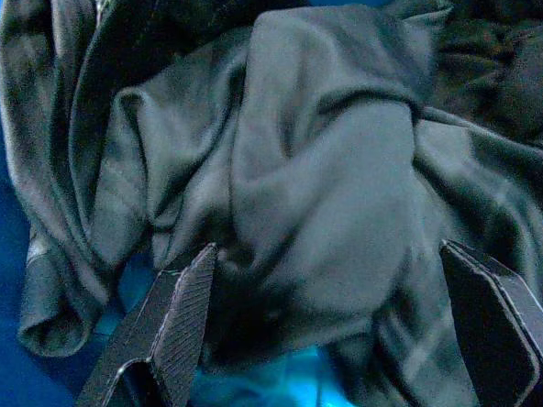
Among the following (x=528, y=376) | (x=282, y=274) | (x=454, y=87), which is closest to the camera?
(x=528, y=376)

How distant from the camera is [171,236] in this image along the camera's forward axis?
5.25 inches

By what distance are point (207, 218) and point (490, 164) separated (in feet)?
0.375

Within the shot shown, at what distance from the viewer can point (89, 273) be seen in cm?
12.1

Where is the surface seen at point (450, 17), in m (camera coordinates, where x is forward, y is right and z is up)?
(0.185, 0.089, 0.092)

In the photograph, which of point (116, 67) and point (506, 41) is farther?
point (506, 41)

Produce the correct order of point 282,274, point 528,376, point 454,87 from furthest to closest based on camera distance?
point 454,87 > point 282,274 > point 528,376

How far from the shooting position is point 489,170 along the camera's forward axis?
149mm

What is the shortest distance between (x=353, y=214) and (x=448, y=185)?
5.3cm

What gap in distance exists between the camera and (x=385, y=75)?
13.5 centimetres

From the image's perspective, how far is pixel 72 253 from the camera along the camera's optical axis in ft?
0.391

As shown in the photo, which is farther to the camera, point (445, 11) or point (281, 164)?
point (445, 11)

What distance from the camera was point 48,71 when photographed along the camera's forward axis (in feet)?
0.401

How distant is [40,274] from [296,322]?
8.0cm

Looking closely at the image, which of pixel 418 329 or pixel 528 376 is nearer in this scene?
pixel 528 376

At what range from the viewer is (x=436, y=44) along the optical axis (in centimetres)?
17.1

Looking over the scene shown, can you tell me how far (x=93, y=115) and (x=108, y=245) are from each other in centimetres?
4.4

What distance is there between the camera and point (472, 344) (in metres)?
0.086

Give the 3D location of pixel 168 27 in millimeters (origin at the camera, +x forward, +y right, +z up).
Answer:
(139, -38, 65)

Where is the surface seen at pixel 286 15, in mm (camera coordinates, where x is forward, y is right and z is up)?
(129, 5, 65)

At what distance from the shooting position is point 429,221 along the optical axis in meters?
0.140

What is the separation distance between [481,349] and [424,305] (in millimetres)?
50
